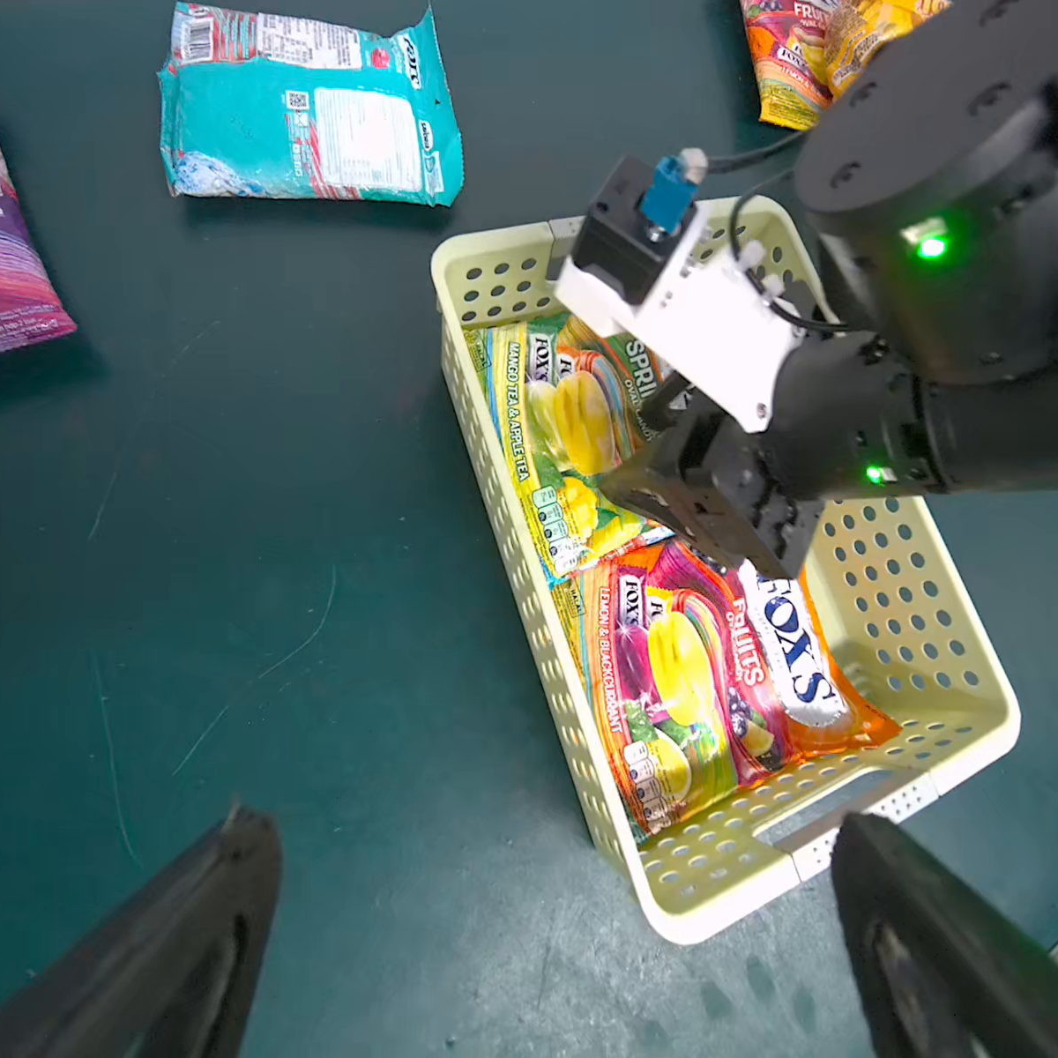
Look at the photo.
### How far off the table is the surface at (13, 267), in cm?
1.9 cm

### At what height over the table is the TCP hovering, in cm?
21.4 cm

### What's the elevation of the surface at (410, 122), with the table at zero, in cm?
2.1 cm

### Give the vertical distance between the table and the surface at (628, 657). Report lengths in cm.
2.3 cm

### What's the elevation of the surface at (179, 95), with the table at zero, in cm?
1.6 cm

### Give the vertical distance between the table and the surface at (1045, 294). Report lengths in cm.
23.3 cm

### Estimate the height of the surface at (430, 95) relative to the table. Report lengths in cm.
1.7 cm

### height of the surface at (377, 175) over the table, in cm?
1.8 cm

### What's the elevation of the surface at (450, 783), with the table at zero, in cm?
0.0 cm

